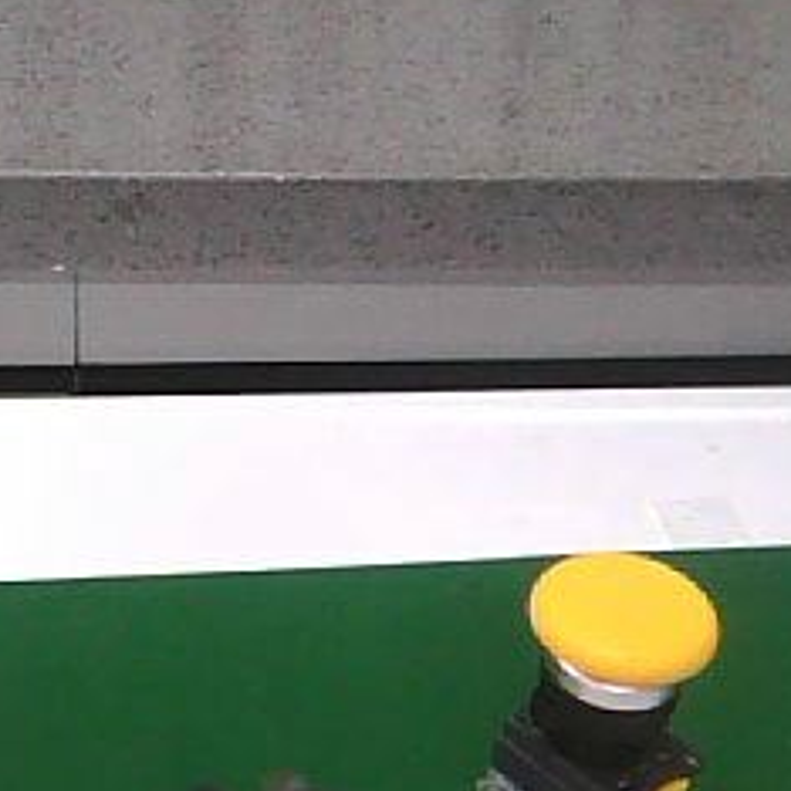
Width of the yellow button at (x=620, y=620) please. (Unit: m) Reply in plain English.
Roughly 0.037 meters.
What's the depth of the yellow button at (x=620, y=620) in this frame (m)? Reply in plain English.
The camera is 0.337 meters from the yellow button at (x=620, y=620).
